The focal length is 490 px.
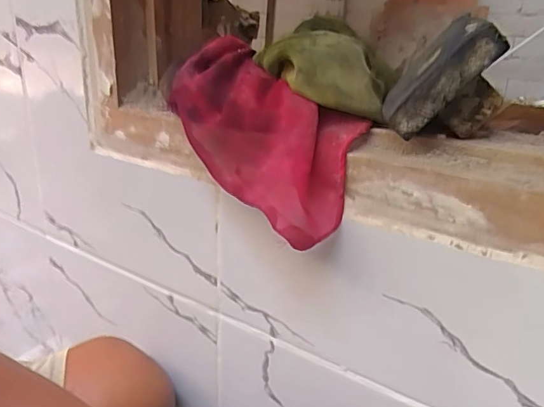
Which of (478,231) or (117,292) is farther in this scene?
(117,292)

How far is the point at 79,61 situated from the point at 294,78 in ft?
0.727

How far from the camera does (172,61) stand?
1.462ft

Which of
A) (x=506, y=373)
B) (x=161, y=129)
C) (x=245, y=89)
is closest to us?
(x=506, y=373)

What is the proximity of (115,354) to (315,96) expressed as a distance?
0.955 ft

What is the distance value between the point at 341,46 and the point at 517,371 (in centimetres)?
22.9

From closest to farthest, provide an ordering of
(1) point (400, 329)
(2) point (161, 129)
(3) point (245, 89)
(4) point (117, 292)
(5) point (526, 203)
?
1. (5) point (526, 203)
2. (1) point (400, 329)
3. (3) point (245, 89)
4. (2) point (161, 129)
5. (4) point (117, 292)

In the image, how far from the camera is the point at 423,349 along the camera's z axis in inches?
12.19

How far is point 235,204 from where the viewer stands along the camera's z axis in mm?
365

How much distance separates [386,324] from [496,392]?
7.2 centimetres

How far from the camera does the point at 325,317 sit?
0.348m

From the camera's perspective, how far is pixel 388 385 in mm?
333

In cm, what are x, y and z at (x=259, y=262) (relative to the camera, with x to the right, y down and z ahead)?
(-0.9, 4.5, 36.9)

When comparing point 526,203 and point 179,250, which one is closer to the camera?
point 526,203

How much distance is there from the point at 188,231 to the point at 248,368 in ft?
0.409

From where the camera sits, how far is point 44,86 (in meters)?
0.482

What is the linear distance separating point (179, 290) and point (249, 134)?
17.0 cm

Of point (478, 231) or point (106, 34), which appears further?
point (106, 34)

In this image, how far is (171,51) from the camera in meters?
0.445

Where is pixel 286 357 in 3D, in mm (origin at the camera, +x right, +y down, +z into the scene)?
(11, 120, 382)

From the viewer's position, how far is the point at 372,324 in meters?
0.327

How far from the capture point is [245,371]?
412mm

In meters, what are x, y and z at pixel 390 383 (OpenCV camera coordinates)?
(0.080, 0.121, 0.331)
